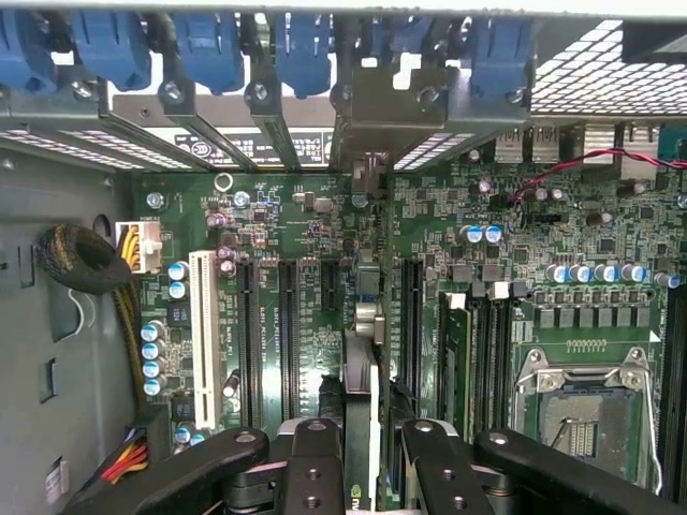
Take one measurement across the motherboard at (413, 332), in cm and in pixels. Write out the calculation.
True span ≈ 27.0 cm
Edge pixels: (143, 346), (665, 320)
Apparent span = √((665 - 143)² + (346 - 320)²) = 523 px
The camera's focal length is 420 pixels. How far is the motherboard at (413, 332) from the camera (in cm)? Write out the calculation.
Distance from the camera = focal length × true span / apparent span = 420 × 27.0 / 523 = 21.7 cm
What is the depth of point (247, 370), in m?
0.214
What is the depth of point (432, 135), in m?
0.117
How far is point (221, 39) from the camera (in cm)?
8.4
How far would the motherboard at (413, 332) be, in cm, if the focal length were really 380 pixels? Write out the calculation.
Distance from the camera = focal length × true span / apparent span = 380 × 27.0 / 523 = 19.6 cm
